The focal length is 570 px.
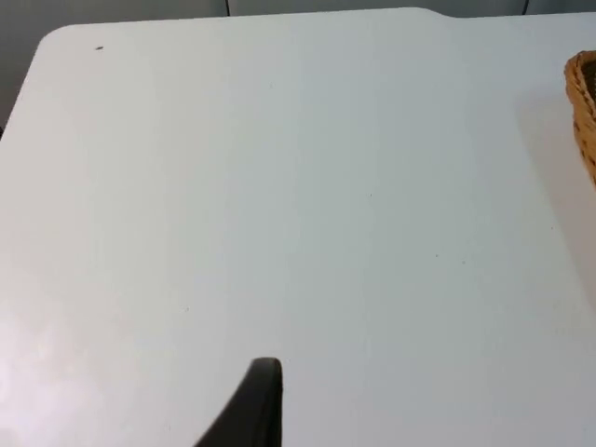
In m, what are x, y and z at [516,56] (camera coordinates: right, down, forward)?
(0.244, -0.201, 0.655)

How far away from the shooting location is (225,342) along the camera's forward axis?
0.455 metres

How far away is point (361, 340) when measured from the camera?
452mm

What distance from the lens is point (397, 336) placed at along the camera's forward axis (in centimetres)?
45.3

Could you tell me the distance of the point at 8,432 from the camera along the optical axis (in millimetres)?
415

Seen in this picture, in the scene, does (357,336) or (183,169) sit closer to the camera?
(357,336)

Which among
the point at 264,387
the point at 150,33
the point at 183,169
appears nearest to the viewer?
the point at 264,387

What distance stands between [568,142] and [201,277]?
0.380 metres

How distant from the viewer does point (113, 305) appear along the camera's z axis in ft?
1.566

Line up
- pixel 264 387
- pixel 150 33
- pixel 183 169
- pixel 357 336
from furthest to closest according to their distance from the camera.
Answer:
pixel 150 33
pixel 183 169
pixel 357 336
pixel 264 387

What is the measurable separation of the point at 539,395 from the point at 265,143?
34.2cm

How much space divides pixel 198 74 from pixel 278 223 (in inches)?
9.51

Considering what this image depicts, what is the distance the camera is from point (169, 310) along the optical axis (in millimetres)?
473

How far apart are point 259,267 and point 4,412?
0.725 ft

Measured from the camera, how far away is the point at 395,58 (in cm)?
66.3

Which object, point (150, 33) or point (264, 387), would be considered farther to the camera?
point (150, 33)

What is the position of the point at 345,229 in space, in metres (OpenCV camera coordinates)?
(0.040, -0.004, 0.518)

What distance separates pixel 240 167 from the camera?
1.869 feet

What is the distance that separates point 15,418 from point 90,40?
0.473 m

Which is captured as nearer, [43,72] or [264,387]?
[264,387]

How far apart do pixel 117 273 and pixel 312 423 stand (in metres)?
0.212

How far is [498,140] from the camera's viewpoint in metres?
0.578

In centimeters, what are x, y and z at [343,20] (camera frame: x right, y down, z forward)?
(5.2, -26.5, 71.3)
